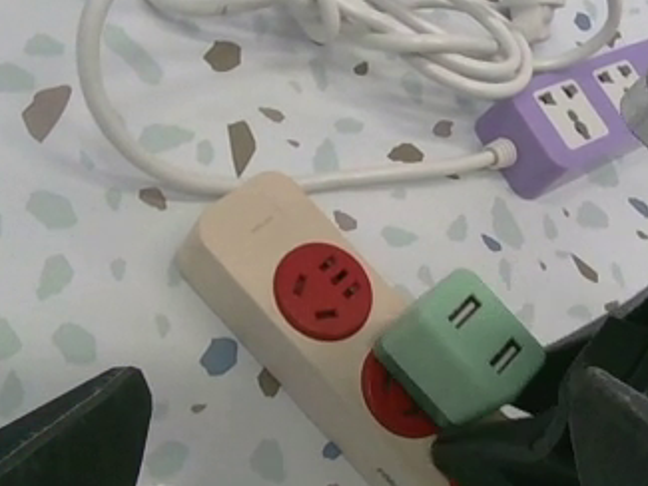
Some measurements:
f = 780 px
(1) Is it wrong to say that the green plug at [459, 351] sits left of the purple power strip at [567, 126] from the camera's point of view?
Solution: No.
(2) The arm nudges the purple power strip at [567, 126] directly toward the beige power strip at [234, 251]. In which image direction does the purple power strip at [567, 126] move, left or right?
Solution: Left.
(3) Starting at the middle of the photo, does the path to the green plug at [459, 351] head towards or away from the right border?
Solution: Towards.
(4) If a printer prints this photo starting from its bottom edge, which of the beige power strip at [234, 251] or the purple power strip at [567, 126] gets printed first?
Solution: The beige power strip.
